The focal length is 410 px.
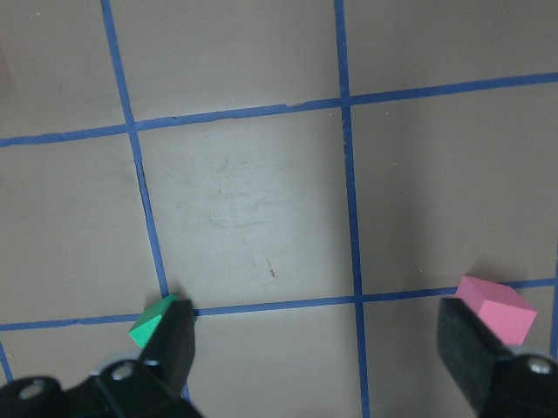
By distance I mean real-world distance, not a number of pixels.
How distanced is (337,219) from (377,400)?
0.853ft

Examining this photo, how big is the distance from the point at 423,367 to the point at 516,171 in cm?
27.2

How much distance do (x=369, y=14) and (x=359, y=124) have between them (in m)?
0.111

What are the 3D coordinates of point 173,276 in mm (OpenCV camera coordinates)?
(-140, 85, 505)

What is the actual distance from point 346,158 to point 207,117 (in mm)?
162

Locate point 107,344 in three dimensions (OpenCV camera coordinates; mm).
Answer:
(-235, 180, 535)

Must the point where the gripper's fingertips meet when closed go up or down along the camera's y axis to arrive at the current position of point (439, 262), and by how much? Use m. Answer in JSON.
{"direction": "down", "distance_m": 0.027}

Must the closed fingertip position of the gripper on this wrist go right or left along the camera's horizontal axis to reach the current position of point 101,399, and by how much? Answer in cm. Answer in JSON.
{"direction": "left", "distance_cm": 5.3}

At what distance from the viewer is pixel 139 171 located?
470 mm

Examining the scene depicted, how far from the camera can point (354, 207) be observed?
0.472 metres

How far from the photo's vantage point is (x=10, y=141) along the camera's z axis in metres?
0.464

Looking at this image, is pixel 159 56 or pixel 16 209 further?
pixel 16 209

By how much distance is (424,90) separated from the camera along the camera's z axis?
434 mm

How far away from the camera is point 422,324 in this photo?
1.675 feet

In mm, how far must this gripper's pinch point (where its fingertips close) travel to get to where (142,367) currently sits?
74

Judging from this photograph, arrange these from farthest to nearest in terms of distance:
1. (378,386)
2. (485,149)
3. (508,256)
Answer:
(378,386), (508,256), (485,149)

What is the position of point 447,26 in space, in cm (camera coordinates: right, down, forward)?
(16.5, -18.6, 41.6)

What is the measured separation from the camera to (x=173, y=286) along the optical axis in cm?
50.9

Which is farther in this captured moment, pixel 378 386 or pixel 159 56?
pixel 378 386

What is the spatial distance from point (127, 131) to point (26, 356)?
1.134 feet

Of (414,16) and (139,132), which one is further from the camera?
(139,132)

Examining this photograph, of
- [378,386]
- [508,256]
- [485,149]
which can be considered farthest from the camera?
[378,386]

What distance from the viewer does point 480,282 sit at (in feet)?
1.571

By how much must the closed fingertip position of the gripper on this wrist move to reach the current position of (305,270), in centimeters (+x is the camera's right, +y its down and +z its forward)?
(1.2, 3.8, 33.7)

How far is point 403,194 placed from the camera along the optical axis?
1.529ft

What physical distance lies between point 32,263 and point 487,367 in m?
0.544

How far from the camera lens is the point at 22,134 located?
462 millimetres
